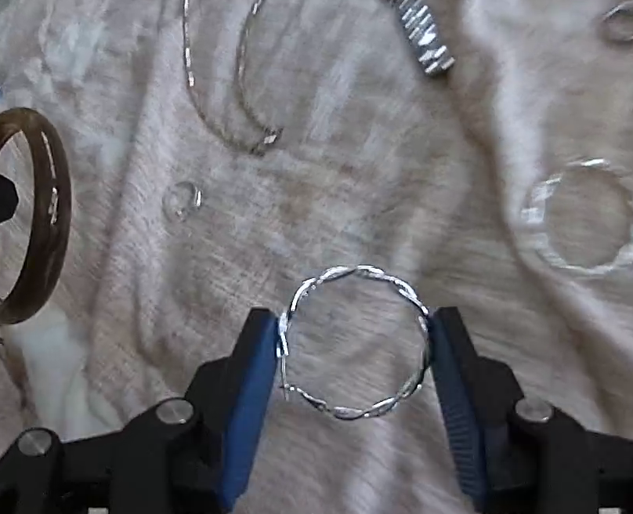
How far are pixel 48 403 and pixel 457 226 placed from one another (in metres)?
0.185

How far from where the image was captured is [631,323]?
112mm

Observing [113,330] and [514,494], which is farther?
[113,330]

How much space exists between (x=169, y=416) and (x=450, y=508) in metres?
0.085

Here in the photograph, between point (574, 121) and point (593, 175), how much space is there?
0.074 ft

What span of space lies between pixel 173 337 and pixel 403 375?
92mm

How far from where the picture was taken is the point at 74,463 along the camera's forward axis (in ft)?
0.234

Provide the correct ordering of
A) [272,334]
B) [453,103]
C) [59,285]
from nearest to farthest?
[272,334], [453,103], [59,285]

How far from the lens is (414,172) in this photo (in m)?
0.167

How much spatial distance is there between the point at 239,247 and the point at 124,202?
70 mm

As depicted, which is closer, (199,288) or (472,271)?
(472,271)

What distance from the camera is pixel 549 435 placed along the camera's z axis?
0.227 ft

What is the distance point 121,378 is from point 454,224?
14.3 centimetres

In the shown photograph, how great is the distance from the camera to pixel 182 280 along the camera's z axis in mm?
194

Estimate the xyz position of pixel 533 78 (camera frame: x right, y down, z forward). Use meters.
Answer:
(0.077, -0.063, 0.151)

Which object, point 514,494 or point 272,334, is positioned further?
point 272,334

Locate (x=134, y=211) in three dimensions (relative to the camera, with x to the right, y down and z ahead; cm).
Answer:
(-8.5, -2.0, 21.3)

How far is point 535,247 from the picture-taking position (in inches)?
5.31

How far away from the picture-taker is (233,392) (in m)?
0.088

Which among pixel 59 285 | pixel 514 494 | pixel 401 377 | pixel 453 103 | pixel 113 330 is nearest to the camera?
pixel 514 494

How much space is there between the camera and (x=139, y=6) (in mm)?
292

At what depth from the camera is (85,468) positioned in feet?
0.231

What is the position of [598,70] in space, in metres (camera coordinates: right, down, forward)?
(0.102, -0.066, 0.143)
